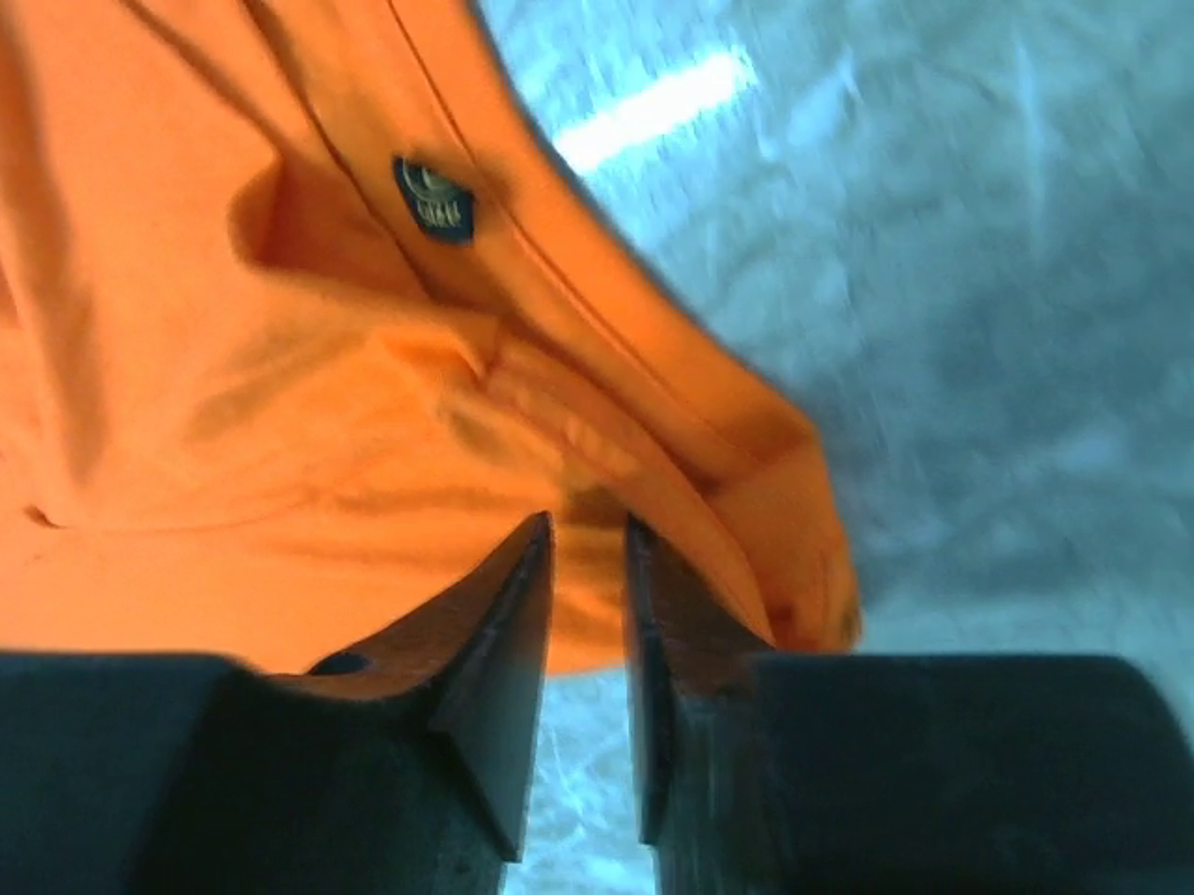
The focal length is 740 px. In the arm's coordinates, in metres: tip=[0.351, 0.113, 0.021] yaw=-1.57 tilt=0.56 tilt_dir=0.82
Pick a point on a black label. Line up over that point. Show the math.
Black label: at (441, 204)
Where the gripper would land: (593, 525)
Gap right in the picture ≈ -0.025 m
Gap up in the picture ≈ 0.063 m
Picture right, in the arm's axes = (cos(yaw), sin(yaw)) = (cos(-1.57), sin(-1.57)) = (0.001, -1.000)
Picture up, in the arm's axes = (-sin(yaw), cos(yaw)) = (1.000, 0.001)
Move = gap right · picture right + gap up · picture up = -0.025 · (0.001, -1.000) + 0.063 · (1.000, 0.001) = (0.063, 0.025) m
New position = tip + move = (0.351, 0.113) + (0.063, 0.025) = (0.414, 0.138) m
Distance to move = √(0.063² + 0.025²) = 0.068 m
Lined up before moving (within 0.02 m)? 0.068 ≥ 0.02, so no
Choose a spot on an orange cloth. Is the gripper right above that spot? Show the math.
Orange cloth: at (284, 405)
Where the gripper would land: (593, 525)
Gap right in the picture ≈ -0.072 m
Gap up in the picture ≈ 0.017 m
Picture right, in the arm's axes = (cos(yaw), sin(yaw)) = (cos(-1.57), sin(-1.57)) = (0.001, -1.000)
Picture up, in the arm's axes = (-sin(yaw), cos(yaw)) = (1.000, 0.001)
Move = gap right · picture right + gap up · picture up = -0.072 · (0.001, -1.000) + 0.017 · (1.000, 0.001) = (0.017, 0.072) m
New position = tip + move = (0.351, 0.113) + (0.017, 0.072) = (0.368, 0.185) m
Distance to move = √(0.017² + 0.072²) = 0.074 m
Lined up (within 0.02 m)? 0.074 ≥ 0.02, so no
